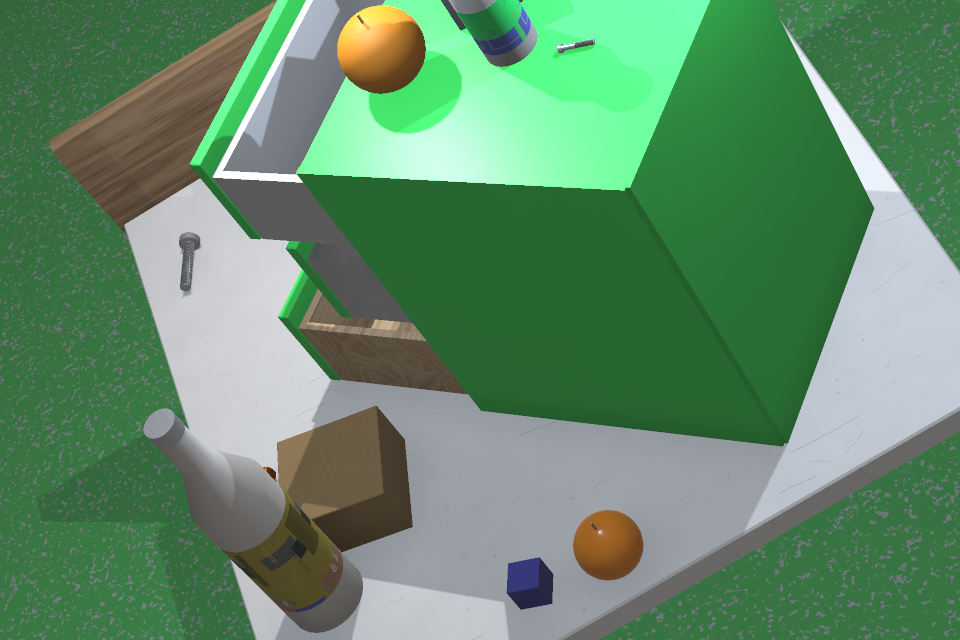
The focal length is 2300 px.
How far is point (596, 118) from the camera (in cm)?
181.9
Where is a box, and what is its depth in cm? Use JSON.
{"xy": [349, 478], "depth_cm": 213.5}
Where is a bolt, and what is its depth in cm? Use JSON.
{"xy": [574, 45], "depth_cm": 187.2}
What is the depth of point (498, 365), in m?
2.10
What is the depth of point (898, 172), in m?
3.07
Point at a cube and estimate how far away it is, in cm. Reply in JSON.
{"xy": [530, 583], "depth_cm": 201.5}
